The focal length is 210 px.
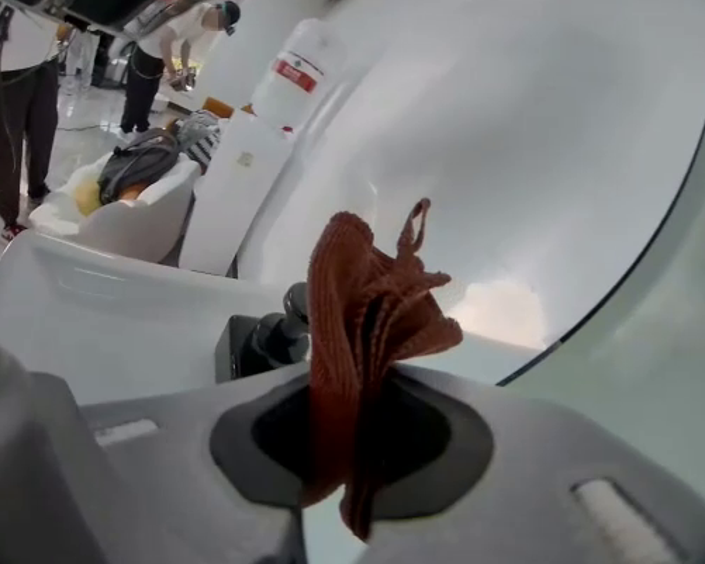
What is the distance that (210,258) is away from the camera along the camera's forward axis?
3.338ft

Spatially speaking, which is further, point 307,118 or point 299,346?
point 307,118

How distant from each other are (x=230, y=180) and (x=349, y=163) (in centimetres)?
56.7

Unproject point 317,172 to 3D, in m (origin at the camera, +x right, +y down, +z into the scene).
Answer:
(-0.125, -0.386, 0.681)

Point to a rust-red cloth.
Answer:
(360, 312)

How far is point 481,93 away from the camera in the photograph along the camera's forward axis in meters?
0.30

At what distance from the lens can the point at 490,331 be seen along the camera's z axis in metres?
0.27

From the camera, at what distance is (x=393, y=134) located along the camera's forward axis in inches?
18.01

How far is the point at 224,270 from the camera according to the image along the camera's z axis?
112.8 cm

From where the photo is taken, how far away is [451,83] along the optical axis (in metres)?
0.35

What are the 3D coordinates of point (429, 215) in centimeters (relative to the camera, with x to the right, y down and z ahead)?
(14.4, -12.0, 36.7)

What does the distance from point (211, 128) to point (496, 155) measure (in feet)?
5.40

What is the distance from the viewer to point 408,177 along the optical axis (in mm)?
410

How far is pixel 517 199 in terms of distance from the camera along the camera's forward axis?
0.858ft

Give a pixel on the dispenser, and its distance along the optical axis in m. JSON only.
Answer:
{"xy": [266, 341], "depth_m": 0.153}

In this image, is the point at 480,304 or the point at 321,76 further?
the point at 321,76

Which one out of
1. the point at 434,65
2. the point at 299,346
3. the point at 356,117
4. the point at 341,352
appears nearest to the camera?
the point at 341,352

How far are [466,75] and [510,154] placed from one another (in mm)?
267

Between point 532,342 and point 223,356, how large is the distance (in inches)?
13.92
